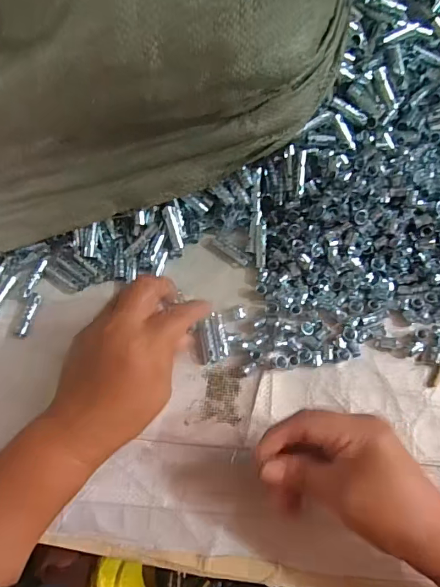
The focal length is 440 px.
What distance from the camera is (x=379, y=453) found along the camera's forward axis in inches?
10.08

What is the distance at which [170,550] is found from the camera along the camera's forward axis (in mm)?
317

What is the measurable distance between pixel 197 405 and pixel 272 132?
226 millimetres

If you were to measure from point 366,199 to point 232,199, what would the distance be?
114mm

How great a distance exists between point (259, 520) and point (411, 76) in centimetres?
40.8

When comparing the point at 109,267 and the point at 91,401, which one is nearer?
the point at 91,401

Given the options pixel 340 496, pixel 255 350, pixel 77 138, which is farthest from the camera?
pixel 255 350

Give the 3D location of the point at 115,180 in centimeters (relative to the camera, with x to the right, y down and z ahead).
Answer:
(-8.5, -9.1, 35.2)

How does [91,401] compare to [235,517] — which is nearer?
[91,401]

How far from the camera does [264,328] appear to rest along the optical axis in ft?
1.226

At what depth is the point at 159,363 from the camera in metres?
0.288

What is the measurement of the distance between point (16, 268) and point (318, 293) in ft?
0.888

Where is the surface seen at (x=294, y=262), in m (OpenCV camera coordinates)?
(0.064, -0.027, 0.377)

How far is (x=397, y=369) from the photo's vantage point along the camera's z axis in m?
0.363

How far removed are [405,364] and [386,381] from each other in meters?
0.022

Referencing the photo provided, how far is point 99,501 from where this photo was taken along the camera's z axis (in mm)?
327

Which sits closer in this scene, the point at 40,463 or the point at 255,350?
the point at 40,463

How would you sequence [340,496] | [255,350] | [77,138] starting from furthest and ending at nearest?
[255,350], [77,138], [340,496]

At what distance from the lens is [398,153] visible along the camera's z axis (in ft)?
1.235

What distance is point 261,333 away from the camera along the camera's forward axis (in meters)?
0.373

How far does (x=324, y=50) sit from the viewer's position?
325mm

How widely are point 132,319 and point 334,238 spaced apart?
0.187 meters

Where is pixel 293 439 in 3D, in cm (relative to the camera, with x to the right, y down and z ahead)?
(4.7, 9.2, 27.7)
